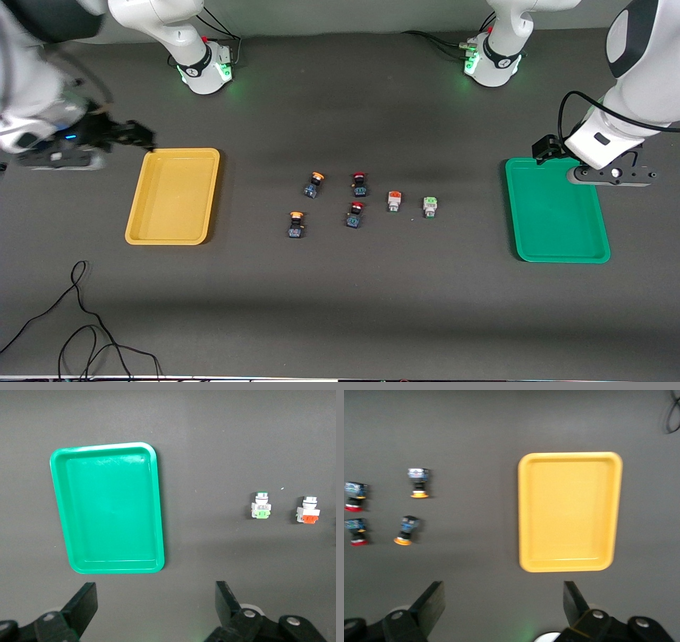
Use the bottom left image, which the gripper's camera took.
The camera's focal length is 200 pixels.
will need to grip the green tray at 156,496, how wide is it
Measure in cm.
Looks like 26.9 centimeters.

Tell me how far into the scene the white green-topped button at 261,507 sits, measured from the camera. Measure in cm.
Its depth is about 47.6 centimeters.

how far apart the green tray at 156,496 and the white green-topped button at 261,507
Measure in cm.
They're about 24.8 centimeters apart.

